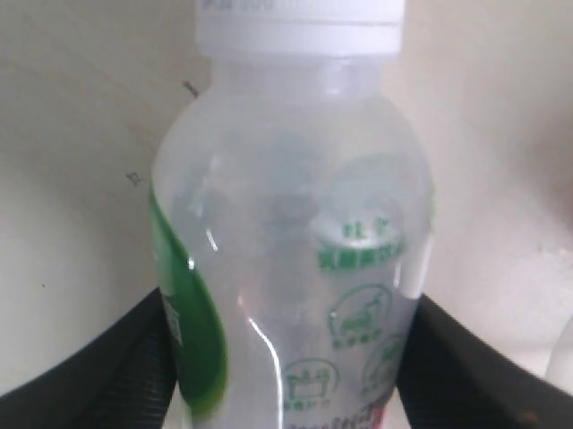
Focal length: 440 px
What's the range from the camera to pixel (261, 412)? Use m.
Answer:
0.091 m
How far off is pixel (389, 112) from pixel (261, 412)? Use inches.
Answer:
3.3 in
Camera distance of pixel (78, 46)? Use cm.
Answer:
12.3 cm
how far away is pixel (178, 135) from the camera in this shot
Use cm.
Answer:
12.9 cm
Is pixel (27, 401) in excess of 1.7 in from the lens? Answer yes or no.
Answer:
Yes
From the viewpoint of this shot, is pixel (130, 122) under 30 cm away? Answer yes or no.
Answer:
Yes
